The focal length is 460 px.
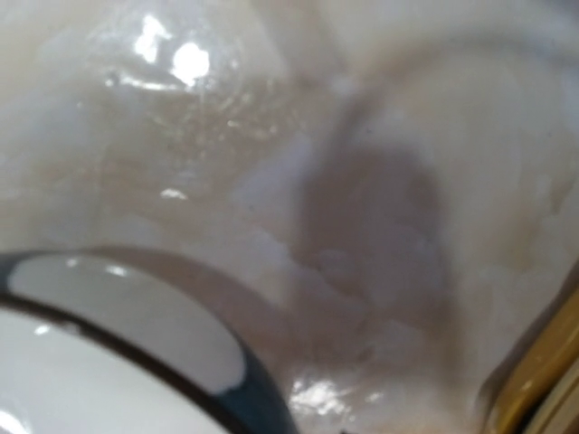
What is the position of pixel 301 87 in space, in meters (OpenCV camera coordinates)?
(0.004, -0.032, 0.112)

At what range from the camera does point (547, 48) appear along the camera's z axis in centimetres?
11.1

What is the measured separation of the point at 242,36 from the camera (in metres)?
0.109

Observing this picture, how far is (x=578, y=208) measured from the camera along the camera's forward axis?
0.387 feet

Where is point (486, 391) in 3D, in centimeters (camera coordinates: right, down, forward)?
(6.0, 5.2, 12.6)

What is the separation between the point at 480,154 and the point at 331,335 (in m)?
0.063

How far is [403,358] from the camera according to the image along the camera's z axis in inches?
4.87

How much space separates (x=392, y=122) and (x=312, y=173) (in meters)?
0.024

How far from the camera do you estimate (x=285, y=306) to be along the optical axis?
0.395ft

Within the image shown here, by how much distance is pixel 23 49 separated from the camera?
0.108 meters

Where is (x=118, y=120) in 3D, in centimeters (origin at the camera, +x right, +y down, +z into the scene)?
(-4.2, -2.5, 11.2)

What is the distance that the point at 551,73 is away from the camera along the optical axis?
0.367 feet

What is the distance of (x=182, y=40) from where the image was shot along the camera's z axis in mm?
109

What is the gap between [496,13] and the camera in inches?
4.30

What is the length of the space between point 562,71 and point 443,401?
0.327 feet

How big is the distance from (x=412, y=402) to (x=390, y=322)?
0.027 metres

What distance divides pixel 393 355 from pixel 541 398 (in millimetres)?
41

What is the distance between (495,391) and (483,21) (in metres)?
0.105
